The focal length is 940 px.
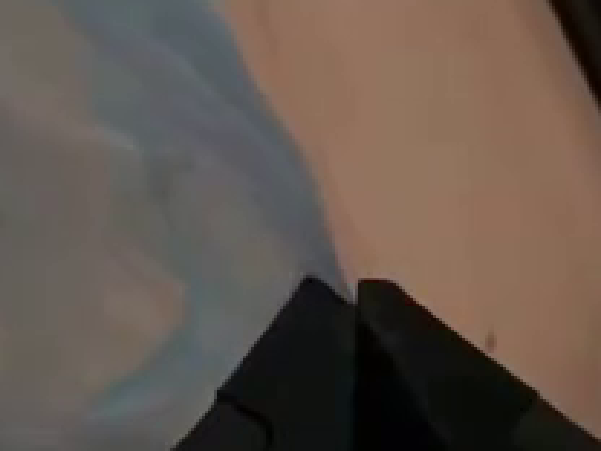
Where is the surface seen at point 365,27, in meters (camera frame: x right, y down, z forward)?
(0.029, -0.091, 0.426)

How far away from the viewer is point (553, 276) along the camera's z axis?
0.41 meters

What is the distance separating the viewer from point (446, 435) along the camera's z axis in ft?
0.23

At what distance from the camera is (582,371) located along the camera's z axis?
398 millimetres

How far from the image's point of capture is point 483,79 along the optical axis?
42.7 cm

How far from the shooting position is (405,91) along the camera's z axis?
421mm

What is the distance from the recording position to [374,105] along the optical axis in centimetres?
41.7

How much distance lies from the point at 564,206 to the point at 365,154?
0.293 feet

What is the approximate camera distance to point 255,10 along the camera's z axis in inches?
16.60

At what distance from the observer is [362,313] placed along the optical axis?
94 millimetres

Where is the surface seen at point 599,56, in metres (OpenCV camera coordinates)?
(0.133, -0.076, 0.424)

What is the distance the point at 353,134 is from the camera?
41.3 centimetres

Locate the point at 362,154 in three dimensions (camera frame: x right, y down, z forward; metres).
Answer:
(0.026, -0.031, 0.411)
